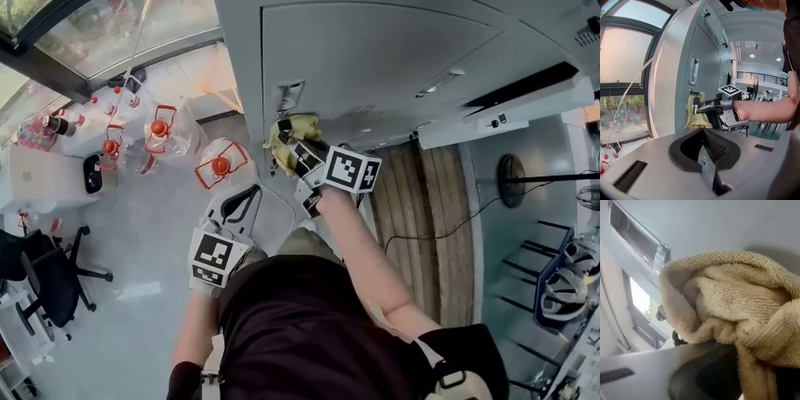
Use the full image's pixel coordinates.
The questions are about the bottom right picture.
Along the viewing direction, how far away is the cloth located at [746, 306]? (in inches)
3.2 inches
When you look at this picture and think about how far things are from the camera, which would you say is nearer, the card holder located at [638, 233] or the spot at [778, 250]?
the spot at [778, 250]
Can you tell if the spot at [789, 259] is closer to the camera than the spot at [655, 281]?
yep
